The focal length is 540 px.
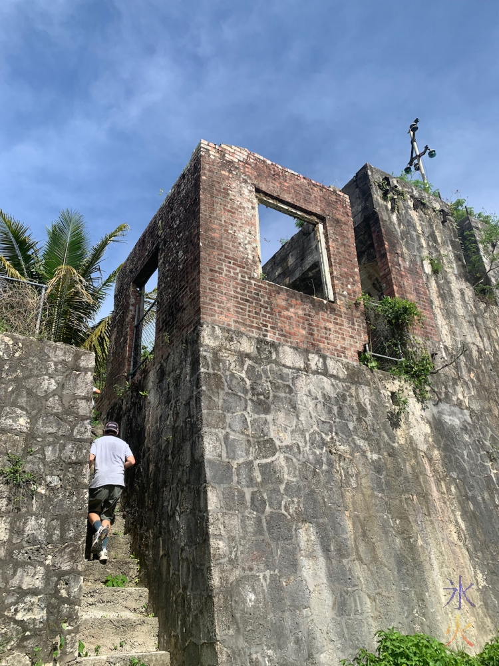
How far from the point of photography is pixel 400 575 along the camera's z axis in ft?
19.0

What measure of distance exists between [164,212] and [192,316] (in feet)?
8.64

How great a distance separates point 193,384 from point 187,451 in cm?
71

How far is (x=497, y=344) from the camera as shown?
31.1ft

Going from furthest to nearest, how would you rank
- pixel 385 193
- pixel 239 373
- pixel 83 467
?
pixel 385 193 > pixel 239 373 > pixel 83 467

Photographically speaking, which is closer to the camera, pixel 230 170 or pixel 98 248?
pixel 230 170

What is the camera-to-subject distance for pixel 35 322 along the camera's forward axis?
571 cm

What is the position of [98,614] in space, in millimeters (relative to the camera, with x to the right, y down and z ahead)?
(-1431, 2657, 5078)

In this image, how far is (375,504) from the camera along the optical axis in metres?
6.11

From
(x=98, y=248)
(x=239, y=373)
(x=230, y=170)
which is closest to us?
(x=239, y=373)

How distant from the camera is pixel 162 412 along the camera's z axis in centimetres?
648

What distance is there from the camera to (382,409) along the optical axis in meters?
6.96

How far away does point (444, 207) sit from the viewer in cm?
1073

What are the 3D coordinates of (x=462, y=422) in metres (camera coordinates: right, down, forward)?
(3.07, 1.29, 7.74)

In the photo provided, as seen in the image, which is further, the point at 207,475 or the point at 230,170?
the point at 230,170

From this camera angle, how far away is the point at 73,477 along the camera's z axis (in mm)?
4914

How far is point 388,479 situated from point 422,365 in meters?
1.99

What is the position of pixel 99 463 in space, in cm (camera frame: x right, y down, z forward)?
(-168, 147, 603)

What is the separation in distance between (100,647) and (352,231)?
6.38 metres

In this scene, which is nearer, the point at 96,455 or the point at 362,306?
the point at 96,455

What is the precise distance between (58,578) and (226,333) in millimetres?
2970

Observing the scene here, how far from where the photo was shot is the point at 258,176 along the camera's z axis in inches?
306

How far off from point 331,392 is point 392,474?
3.99 feet
